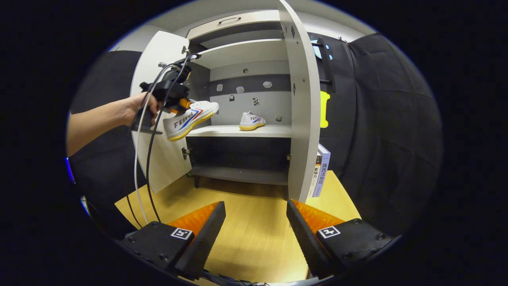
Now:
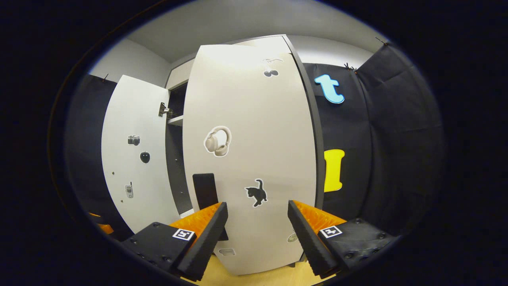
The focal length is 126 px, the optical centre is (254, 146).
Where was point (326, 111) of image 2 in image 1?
hidden
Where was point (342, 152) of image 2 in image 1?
[327, 95]
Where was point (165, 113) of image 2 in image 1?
[185, 52]
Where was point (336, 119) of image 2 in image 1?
[324, 72]
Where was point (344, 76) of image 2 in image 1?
[336, 45]
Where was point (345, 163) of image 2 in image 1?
[331, 107]
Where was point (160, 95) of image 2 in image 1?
[183, 41]
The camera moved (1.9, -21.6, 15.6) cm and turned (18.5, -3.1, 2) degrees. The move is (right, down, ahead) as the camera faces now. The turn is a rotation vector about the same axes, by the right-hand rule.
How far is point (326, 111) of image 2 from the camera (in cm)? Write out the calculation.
Same point in image 1: hidden, so can't triangulate
Depth by eye ≈ 70.1 cm
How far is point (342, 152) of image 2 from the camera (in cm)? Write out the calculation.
Same point in image 1: (327, 95)
Lens distortion: too large to triangulate
Depth by eye ≈ 65.8 cm
